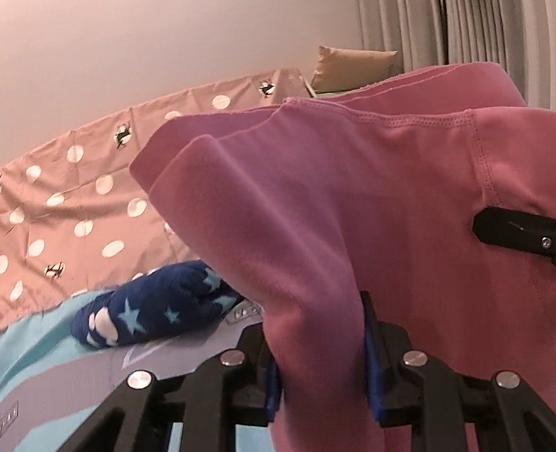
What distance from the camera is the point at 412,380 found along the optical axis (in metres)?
0.066

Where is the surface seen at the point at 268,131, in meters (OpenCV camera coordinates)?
(-0.004, -0.037, 0.118)

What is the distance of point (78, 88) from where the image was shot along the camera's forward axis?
965mm

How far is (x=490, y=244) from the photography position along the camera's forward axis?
0.120 metres

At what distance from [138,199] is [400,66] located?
4.284 feet

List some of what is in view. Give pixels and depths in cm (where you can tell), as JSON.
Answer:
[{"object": "polka-dot sheet", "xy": [69, 203], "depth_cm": 88.6}, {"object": "blue blanket", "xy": [19, 385]}]

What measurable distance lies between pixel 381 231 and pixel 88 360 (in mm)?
534

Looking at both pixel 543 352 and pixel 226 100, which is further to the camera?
pixel 226 100

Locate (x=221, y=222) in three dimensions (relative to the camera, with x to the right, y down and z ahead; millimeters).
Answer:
(-16, -1, 89)

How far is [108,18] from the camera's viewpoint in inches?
36.43

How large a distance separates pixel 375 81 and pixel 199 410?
1542mm

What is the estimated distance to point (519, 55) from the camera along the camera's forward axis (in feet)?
2.456

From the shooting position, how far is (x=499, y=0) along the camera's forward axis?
675 millimetres

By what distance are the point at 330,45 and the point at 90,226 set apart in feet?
4.400

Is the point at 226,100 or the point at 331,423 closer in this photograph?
the point at 331,423

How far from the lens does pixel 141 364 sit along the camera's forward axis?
396mm

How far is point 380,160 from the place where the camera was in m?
0.136

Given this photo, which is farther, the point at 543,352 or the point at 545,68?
the point at 545,68
